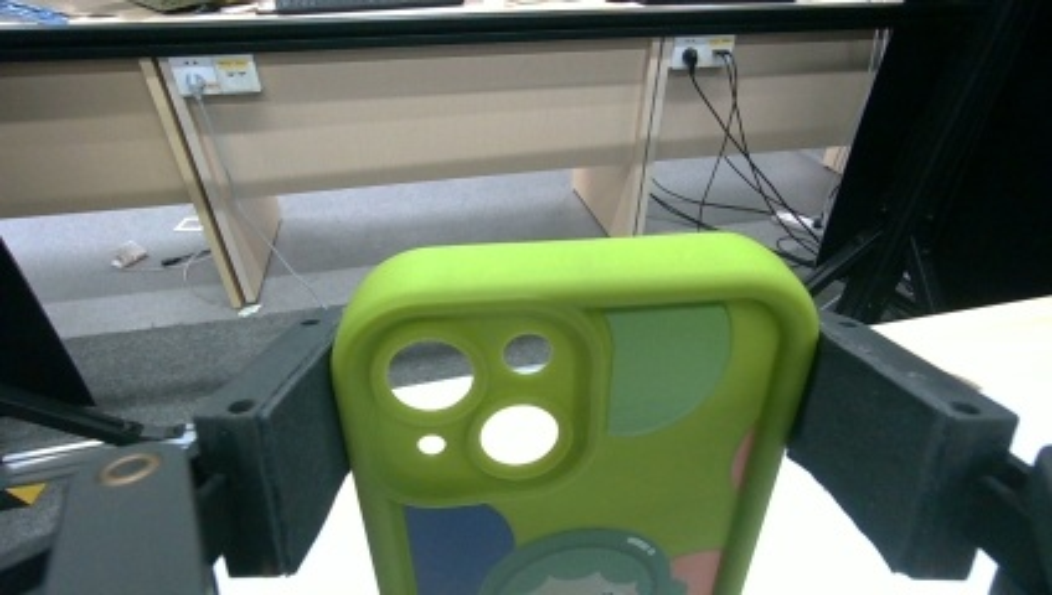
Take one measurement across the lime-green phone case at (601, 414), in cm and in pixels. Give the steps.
True size ≈ 7.4 cm
Opposite edges: (341, 414), (795, 414)
Size in the image = 795 - 341 = 454 px
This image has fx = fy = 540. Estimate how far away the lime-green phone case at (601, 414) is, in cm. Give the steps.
Depth = focal length × true size / size in the image = 540 × 7.4 / 454 = 8.8 cm
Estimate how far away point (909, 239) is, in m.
1.256
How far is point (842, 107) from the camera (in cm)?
161.5
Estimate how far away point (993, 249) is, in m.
1.137
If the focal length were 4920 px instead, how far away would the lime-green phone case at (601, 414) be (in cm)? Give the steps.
Depth = focal length × true size / size in the image = 4920 × 7.4 / 454 = 80.2 cm
